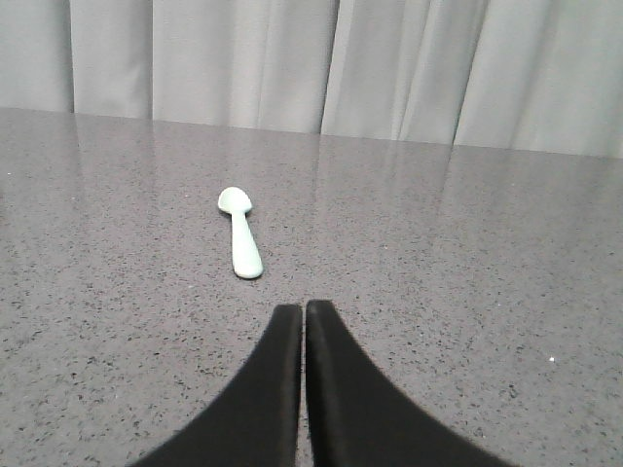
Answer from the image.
Distance of the surface at (75, 258) from the lens?
0.365 m

Tell me if the surface at (477, 245) is nearer to the camera than 0.96 m. Return a boolean.
true

I need the actual distance from the surface at (420, 269) to the surface at (100, 226), not the on-screen one.
0.273 m

What's farther from the viewpoint: the surface at (139, 421) or the surface at (368, 71)?
the surface at (368, 71)

If I'm looking through this camera, how far away is the surface at (100, 226)?
0.417 m

